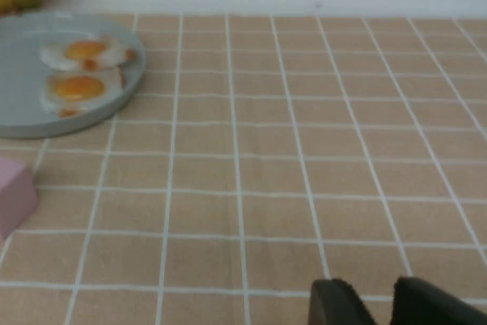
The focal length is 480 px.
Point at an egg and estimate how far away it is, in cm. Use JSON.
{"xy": [95, 53], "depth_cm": 43.0}
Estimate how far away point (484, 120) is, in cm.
38.1
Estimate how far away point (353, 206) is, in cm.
31.5
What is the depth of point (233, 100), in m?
0.404
